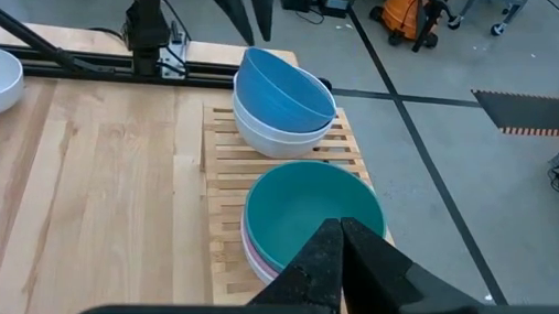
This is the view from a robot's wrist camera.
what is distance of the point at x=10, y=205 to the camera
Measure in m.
0.596
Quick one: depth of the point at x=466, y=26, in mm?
3571
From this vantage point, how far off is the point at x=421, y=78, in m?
2.764
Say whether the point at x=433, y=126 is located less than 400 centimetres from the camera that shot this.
Yes
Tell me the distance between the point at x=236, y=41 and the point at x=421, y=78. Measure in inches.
56.6
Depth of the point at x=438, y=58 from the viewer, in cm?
302.9
